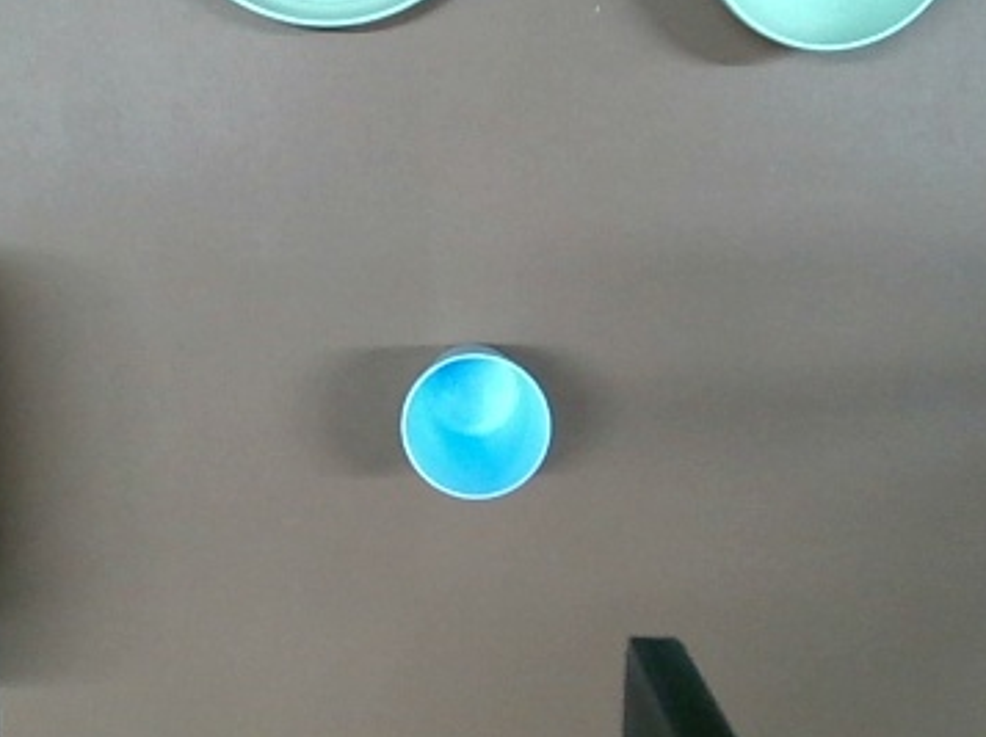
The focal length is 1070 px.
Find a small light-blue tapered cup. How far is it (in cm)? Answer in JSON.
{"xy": [476, 423], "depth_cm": 62.1}
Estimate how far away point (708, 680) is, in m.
0.657
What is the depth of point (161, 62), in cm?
61.4
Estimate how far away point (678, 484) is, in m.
0.641
